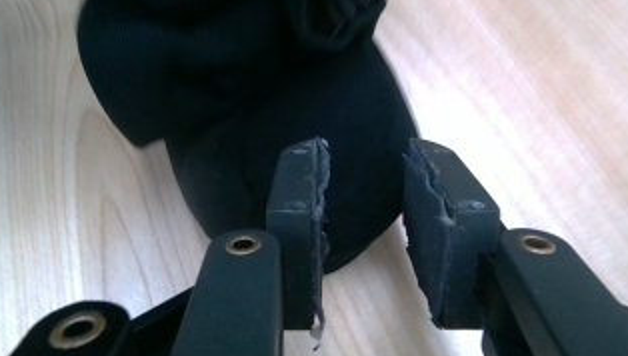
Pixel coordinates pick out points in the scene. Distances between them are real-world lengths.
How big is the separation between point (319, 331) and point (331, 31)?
7.9cm

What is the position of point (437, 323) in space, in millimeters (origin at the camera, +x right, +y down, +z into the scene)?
(23, 27, 81)

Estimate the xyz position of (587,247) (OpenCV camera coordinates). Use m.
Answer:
(0.078, 0.020, 0.122)

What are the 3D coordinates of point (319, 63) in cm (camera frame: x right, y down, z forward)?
(0.1, -2.7, 10.2)

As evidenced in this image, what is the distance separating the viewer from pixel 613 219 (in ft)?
0.405

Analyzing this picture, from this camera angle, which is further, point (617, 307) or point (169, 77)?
point (169, 77)

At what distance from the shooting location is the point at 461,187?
77mm

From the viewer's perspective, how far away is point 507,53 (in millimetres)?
150

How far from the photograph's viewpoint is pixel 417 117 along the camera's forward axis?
14.5 centimetres

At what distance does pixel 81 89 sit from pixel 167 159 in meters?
0.053

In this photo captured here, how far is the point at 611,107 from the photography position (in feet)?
0.446

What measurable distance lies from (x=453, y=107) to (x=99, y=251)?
12.6 cm

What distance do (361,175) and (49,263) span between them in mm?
112

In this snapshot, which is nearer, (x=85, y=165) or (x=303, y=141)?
(x=303, y=141)

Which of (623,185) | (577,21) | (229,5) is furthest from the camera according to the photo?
(577,21)

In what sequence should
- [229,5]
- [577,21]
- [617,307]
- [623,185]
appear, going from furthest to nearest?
[577,21], [623,185], [229,5], [617,307]

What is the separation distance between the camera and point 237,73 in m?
0.112

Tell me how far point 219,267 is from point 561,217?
10.6 cm

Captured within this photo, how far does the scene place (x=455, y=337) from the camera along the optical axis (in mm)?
119

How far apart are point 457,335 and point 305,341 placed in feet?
0.137

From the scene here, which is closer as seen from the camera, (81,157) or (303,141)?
(303,141)

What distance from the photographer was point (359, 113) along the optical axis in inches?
3.95

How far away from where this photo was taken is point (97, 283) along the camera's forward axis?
0.462ft
